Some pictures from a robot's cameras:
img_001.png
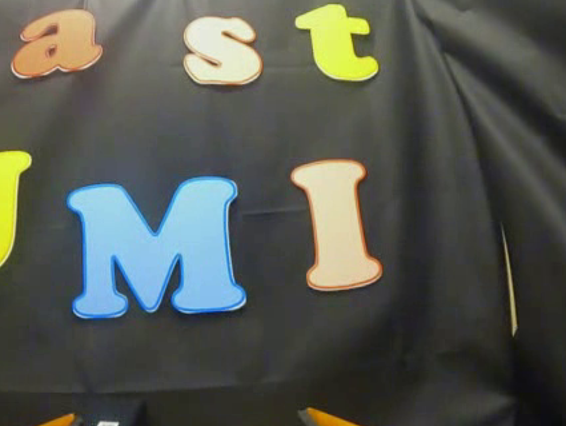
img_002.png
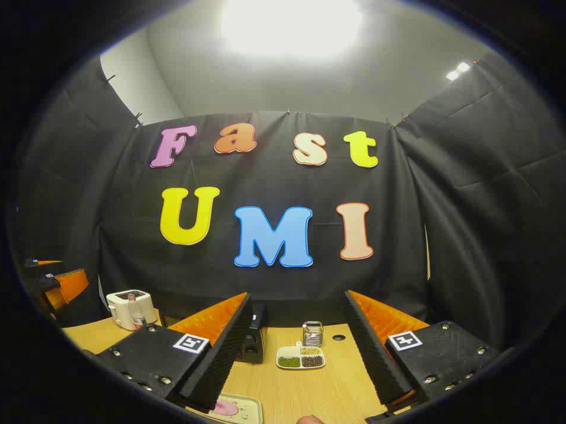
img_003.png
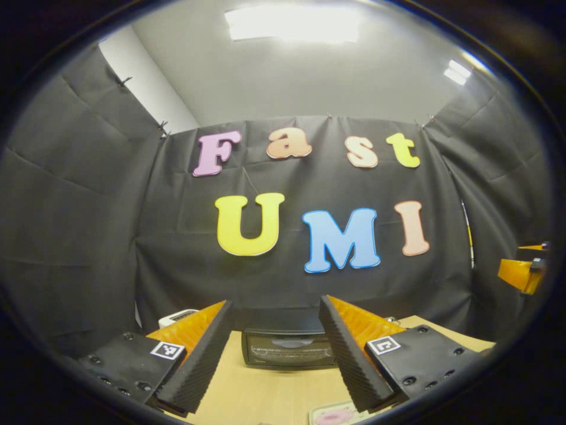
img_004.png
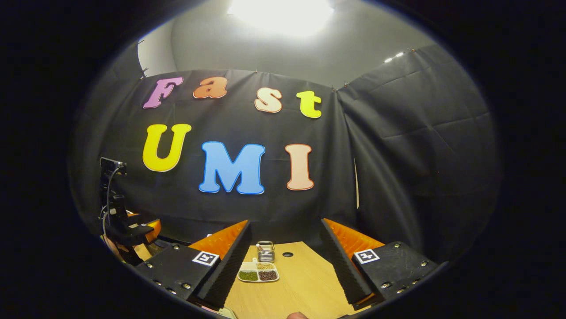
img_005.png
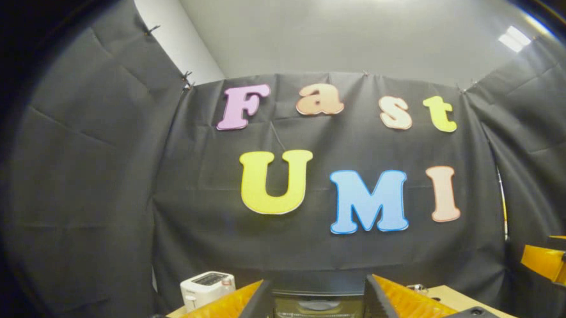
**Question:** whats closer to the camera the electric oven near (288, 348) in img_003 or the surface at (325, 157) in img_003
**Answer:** the electric oven near (288, 348) in img_003

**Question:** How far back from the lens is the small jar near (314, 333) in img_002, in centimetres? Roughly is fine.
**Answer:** 57 cm

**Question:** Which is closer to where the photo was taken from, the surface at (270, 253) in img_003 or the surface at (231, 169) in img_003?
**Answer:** the surface at (270, 253) in img_003

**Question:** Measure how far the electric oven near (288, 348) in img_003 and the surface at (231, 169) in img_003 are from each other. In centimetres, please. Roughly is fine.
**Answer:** 100 cm

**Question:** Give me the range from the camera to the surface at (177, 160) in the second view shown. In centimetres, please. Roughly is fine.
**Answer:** 92 cm

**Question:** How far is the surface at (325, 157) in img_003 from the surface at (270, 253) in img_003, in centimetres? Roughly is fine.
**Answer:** 67 cm

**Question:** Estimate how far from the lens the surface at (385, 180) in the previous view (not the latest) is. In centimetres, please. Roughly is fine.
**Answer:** 69 cm

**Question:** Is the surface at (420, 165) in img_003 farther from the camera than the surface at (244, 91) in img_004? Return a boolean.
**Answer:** true

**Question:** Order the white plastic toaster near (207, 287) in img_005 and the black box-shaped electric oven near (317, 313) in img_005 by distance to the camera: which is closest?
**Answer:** the black box-shaped electric oven

